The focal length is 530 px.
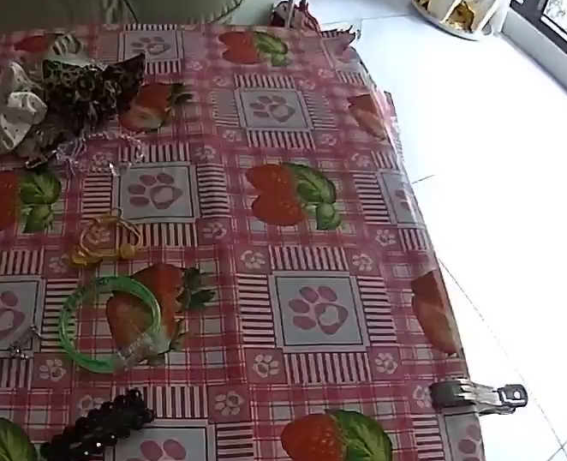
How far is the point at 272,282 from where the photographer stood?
42.3 centimetres

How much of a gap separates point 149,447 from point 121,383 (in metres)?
0.052

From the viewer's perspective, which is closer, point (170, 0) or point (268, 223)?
point (268, 223)

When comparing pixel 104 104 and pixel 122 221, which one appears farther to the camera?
pixel 104 104

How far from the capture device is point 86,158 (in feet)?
1.542

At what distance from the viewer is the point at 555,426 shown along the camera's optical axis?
110.5 cm

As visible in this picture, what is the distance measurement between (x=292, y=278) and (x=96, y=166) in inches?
8.13

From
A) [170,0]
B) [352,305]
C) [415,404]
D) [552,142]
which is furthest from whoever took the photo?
[552,142]

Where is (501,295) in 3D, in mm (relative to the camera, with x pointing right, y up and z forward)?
(573, -138, 1286)

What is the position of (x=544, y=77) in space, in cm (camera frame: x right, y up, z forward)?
(119.0, 71.4, 208.9)

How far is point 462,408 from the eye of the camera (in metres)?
0.395

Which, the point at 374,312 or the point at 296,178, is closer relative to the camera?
the point at 374,312

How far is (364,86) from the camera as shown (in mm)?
622

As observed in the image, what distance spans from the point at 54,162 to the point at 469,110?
1596 mm

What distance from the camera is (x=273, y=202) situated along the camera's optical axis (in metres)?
0.476

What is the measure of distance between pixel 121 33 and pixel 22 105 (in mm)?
215

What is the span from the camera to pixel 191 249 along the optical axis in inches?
16.76

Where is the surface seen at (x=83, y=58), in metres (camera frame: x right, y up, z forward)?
(-0.203, 0.194, 0.524)

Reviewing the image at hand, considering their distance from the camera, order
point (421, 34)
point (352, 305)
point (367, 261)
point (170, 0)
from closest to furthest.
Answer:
point (352, 305) < point (367, 261) < point (170, 0) < point (421, 34)

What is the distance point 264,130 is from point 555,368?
3.510ft

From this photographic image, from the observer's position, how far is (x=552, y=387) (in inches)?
45.80

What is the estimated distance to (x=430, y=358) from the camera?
414 millimetres

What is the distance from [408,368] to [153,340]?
20.1cm
